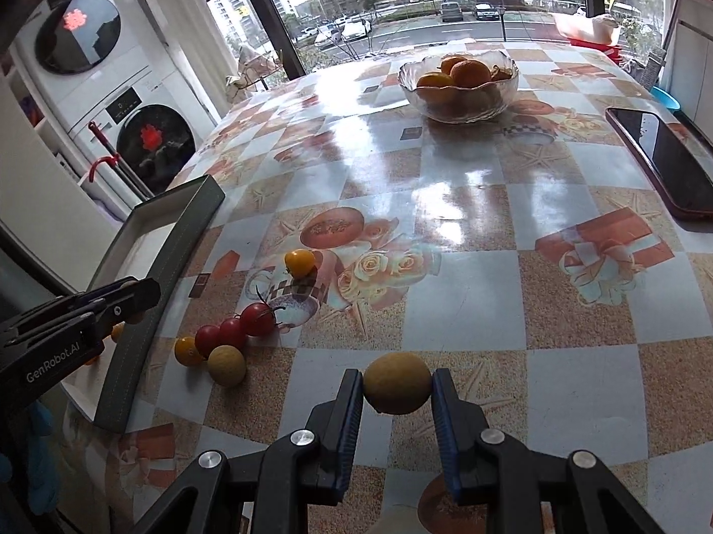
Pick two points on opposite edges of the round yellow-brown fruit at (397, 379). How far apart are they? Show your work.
True size: about 2.4 cm
Edge pixels: (397, 352), (397, 414)
Apparent size = 414 - 352 = 62 px
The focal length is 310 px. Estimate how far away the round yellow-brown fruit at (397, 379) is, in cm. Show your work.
Depth = focal length * true size / apparent size = 310 * 2.4 / 62 = 12.0 cm
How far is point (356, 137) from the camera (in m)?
0.29
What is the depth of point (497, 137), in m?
0.24
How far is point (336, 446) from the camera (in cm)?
7.2
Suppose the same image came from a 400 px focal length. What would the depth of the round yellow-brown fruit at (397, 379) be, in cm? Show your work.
Depth = focal length * true size / apparent size = 400 * 2.4 / 62 = 15.5 cm
